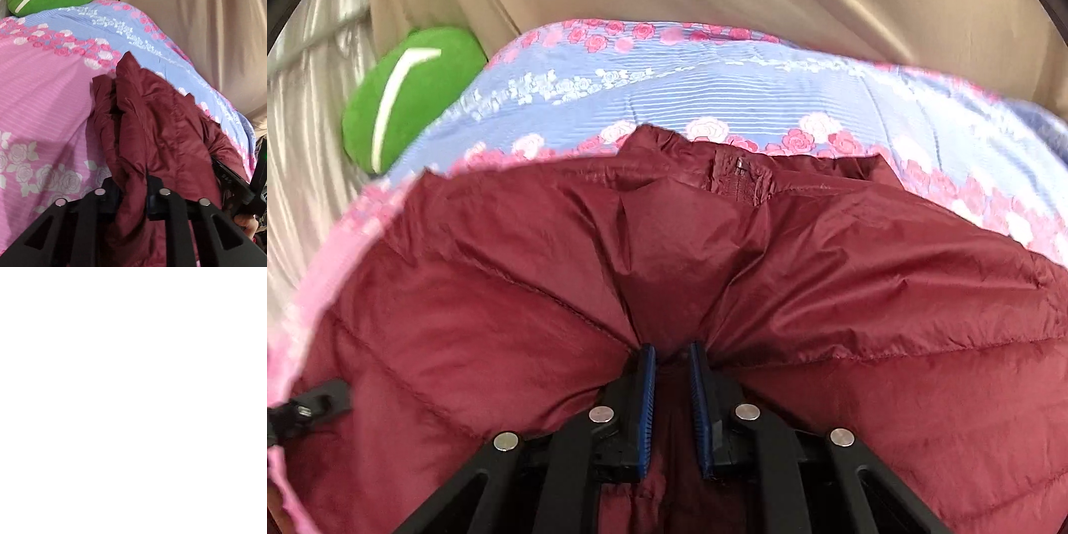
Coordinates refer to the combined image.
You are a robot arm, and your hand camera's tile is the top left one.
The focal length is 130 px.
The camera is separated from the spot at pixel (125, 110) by 137 millimeters.
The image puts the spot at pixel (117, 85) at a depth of 161 millimeters.
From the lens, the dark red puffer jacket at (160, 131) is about 163 millimeters away.
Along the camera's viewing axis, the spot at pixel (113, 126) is 136 millimeters out.
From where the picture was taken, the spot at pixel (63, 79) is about 170 millimeters away.
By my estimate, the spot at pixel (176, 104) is 206 millimeters from the camera.
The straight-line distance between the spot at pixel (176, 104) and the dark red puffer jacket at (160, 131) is 72 millimeters.
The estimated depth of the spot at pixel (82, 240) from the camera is 41 millimeters.
